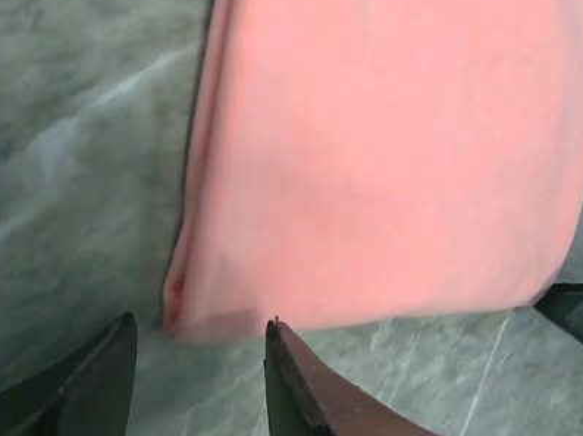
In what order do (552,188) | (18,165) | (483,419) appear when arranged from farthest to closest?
(483,419)
(552,188)
(18,165)

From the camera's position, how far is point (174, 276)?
0.501 feet

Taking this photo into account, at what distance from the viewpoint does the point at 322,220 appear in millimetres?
176

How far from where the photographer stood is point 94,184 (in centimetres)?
13.4

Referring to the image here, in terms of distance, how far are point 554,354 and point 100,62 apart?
0.34 meters

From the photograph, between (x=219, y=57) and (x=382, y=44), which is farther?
(x=382, y=44)

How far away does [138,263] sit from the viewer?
14.7cm

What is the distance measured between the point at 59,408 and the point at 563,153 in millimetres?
253

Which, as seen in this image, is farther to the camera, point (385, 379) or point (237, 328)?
point (385, 379)

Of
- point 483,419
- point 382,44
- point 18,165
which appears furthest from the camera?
point 483,419

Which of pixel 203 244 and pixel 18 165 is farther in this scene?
pixel 203 244

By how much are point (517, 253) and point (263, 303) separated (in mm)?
146

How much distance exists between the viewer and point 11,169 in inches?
4.72

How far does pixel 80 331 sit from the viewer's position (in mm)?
137

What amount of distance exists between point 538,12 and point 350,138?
0.11 metres

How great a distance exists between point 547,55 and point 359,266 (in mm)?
125

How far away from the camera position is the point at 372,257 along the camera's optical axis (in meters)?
0.19

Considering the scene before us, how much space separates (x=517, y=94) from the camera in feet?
0.78

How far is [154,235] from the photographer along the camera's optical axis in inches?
5.87

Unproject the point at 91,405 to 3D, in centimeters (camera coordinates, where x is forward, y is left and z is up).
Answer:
(9.8, 3.6, -3.4)

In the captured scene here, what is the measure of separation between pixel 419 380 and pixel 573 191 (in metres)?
0.12

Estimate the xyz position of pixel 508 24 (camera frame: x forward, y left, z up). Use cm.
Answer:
(22.3, -7.7, 6.9)

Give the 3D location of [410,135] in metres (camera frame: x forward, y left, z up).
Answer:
(0.197, -0.038, 0.027)
